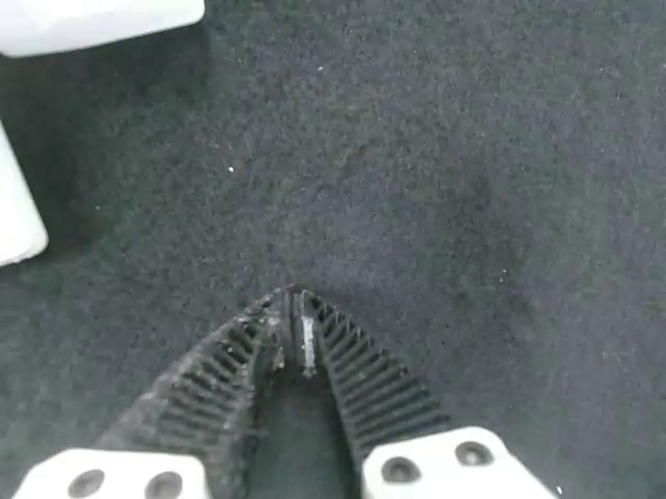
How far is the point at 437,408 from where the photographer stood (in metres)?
0.089

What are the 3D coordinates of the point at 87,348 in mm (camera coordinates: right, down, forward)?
(-58, 26, 114)

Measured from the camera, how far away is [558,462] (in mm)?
163

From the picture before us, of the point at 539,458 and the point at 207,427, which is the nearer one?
the point at 207,427

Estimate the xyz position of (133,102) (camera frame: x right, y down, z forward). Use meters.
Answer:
(-0.048, -0.035, 0.117)

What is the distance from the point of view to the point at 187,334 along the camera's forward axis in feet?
0.400

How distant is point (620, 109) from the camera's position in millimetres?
171

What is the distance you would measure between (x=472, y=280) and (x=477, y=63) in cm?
6.9

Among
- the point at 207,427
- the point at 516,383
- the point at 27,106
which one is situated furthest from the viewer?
the point at 516,383

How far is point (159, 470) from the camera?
0.071 metres

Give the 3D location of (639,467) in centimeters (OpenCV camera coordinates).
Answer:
(11.7, 8.4, 17.6)

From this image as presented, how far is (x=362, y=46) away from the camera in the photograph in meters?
0.138

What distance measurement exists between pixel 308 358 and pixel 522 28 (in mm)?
128

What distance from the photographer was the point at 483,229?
0.152m

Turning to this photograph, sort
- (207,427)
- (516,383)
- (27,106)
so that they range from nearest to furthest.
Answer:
(207,427) → (27,106) → (516,383)

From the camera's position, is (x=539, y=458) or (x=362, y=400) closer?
(x=362, y=400)

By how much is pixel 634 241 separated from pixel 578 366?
51 mm

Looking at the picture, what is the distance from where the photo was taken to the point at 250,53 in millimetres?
127

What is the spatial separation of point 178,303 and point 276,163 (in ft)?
0.148

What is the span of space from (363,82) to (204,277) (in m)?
0.072

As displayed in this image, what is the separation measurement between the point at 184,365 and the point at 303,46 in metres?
0.090

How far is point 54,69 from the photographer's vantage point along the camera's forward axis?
112mm

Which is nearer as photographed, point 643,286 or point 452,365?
point 452,365
